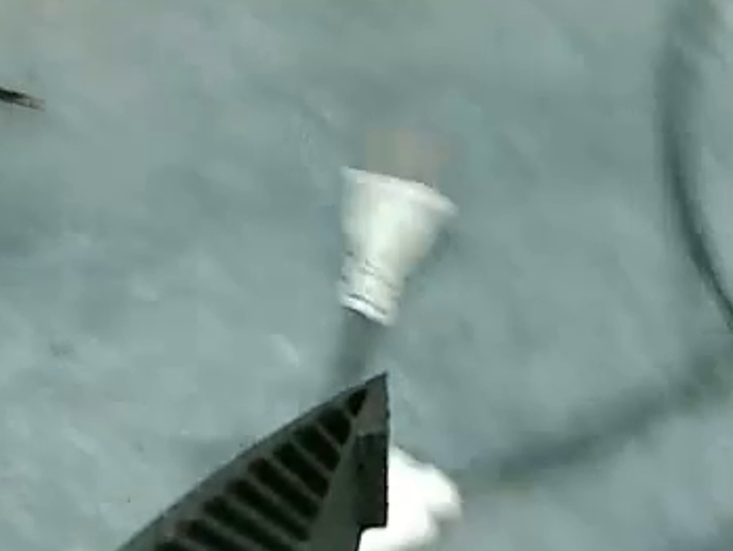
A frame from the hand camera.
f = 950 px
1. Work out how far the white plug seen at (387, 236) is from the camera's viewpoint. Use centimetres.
Roughly 25.4 cm
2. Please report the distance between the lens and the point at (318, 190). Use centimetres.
Roughly 27.1 cm
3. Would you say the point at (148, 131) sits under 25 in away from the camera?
Yes
